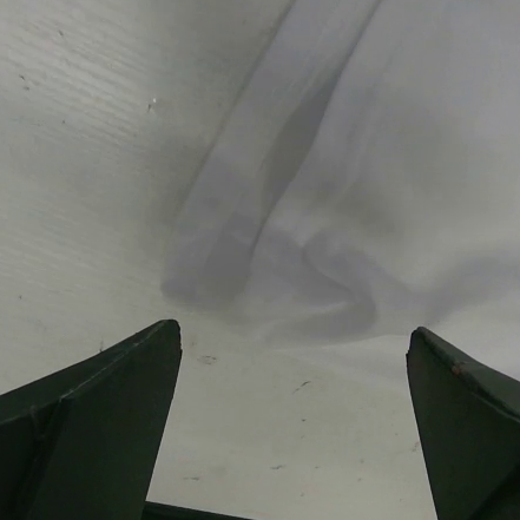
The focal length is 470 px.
Query: Please find the distance between the white cloth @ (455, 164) and the gripper's fingertips. Tell me briefly.
Result: 9.0 cm from the fingertips.
